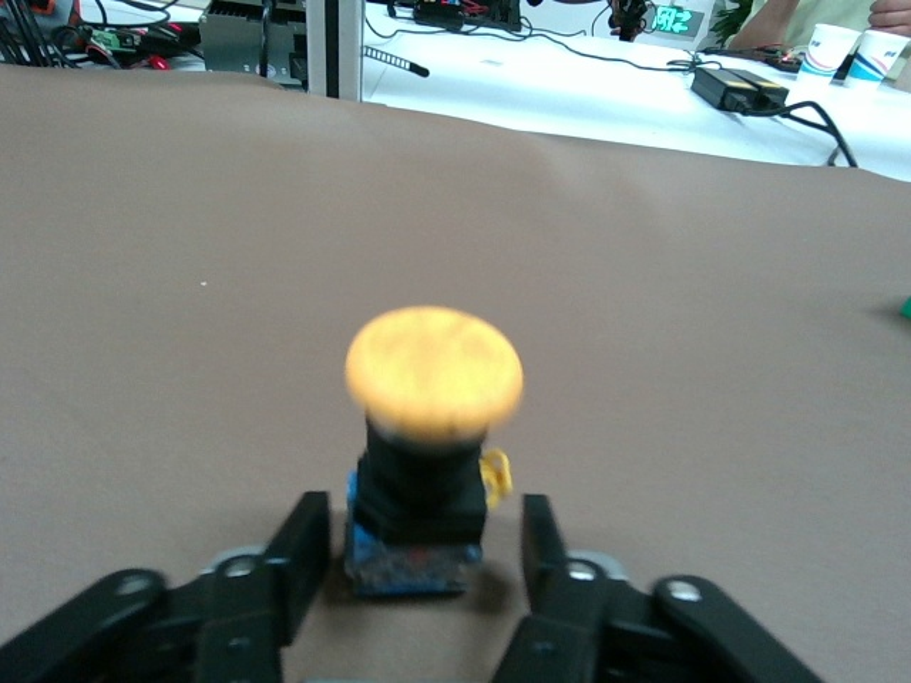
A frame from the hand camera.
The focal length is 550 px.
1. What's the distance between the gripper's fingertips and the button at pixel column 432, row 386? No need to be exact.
About 8 cm.
